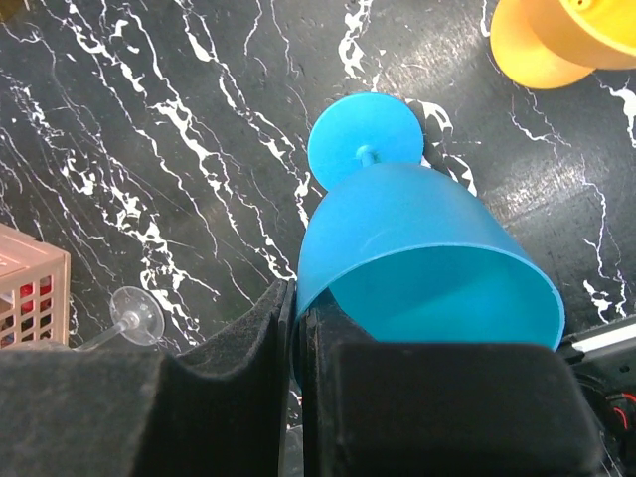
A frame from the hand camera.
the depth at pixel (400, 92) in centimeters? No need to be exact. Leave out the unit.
28
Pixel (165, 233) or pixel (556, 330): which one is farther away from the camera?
pixel (165, 233)
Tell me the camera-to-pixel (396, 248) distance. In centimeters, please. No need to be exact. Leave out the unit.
10
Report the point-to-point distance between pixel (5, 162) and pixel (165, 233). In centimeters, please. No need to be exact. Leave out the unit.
20
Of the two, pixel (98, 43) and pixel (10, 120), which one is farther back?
pixel (10, 120)
